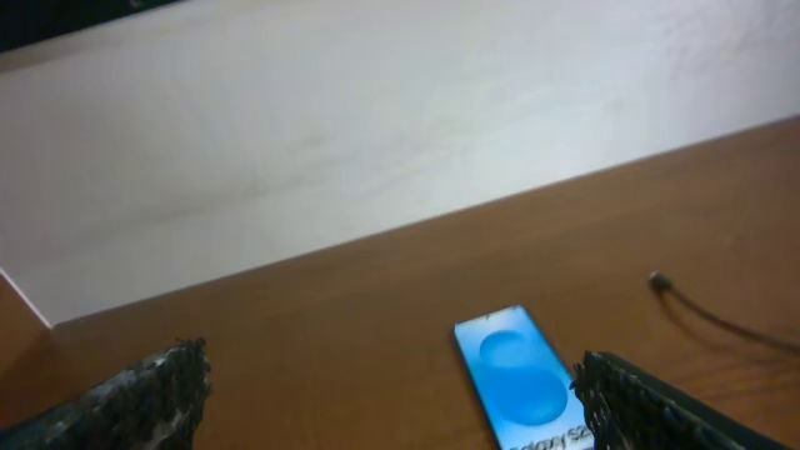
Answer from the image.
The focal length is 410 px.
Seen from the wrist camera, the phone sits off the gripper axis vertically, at 18.8 cm down.
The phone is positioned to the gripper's right.
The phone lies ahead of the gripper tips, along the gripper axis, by 17.7 cm.
